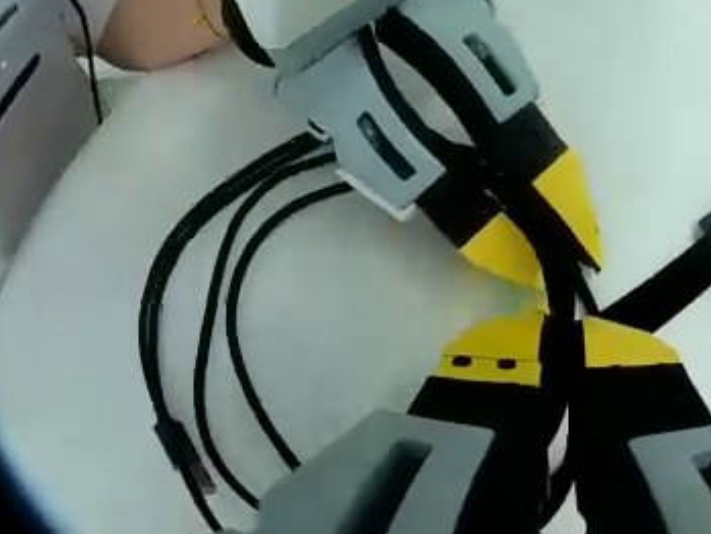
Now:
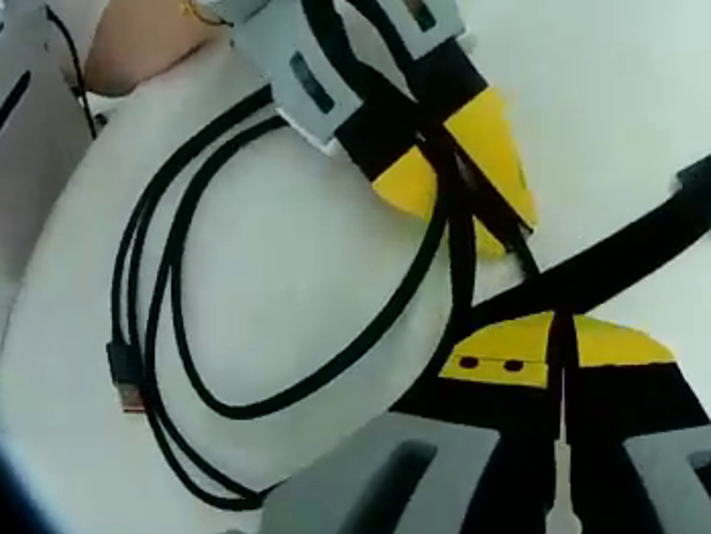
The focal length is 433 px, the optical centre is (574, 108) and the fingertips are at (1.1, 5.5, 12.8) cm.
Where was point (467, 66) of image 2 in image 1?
[548, 129]
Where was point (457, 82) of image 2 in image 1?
[540, 145]
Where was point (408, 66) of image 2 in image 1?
[491, 128]
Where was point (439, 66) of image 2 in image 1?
[521, 129]
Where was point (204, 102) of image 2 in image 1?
[218, 114]
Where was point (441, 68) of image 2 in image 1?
[523, 131]
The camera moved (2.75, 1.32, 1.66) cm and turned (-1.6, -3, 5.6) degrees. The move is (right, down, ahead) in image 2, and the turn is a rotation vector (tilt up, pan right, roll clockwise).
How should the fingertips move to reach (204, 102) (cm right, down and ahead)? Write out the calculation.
In image 1: (218, 114)
Lens distortion: too large to triangulate
Depth ≈ 18.4 cm
Right of the camera ≈ -21.7 cm
Down from the camera ≈ -0.3 cm
Offset = (right, down, depth) - fingertips = (-21.7, -0.3, 18.4) - (1.1, 5.5, 12.8) = (-22.8, -5.8, 5.6) cm
Would closing now pinch that exact spot? no
